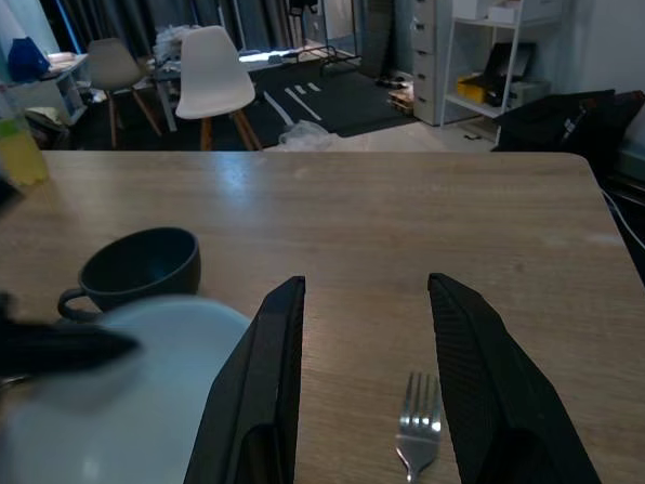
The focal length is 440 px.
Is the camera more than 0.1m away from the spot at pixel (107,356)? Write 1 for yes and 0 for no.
1
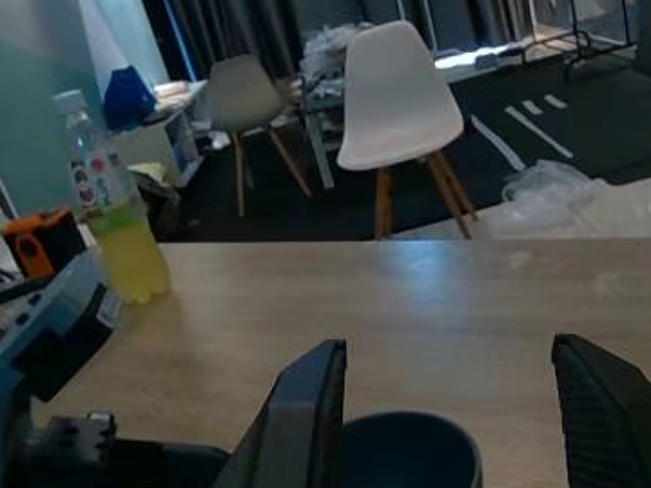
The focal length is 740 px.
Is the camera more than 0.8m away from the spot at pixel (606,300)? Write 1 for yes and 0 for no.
0
